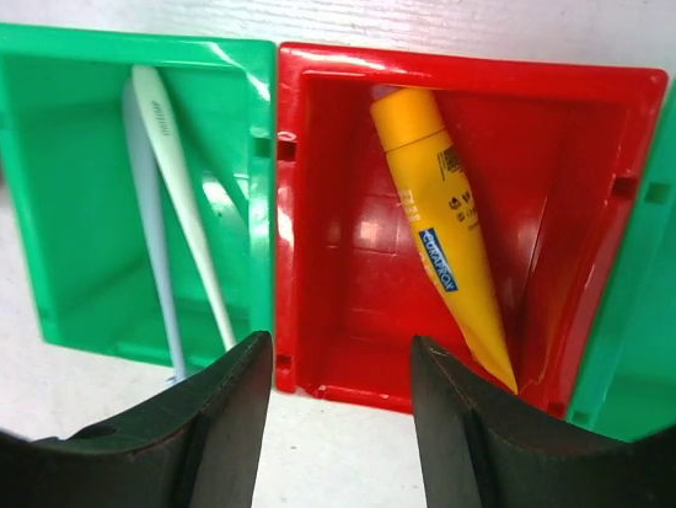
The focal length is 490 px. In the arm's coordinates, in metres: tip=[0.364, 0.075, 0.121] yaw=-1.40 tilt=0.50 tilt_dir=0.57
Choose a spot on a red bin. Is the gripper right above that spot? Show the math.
Red bin: at (339, 225)
Where the gripper would land: (388, 234)
Gap right in the picture ≈ -0.023 m
Gap up in the picture ≈ 0.006 m
Picture right, in the arm's axes = (cos(yaw), sin(yaw)) = (cos(-1.40), sin(-1.40)) = (0.170, -0.985)
Picture up, in the arm's axes = (-sin(yaw), cos(yaw)) = (0.985, 0.170)
Move = gap right × picture right + gap up × picture up = -0.023 × (0.170, -0.985) + 0.006 × (0.985, 0.170) = (0.002, 0.024) m
New position = tip + move = (0.364, 0.075) + (0.002, 0.024) = (0.366, 0.099) m
Length of the move = √(0.002² + 0.024²) = 0.024 m
Lined up (within 0.02 m)? 0.024 ≥ 0.02, so no
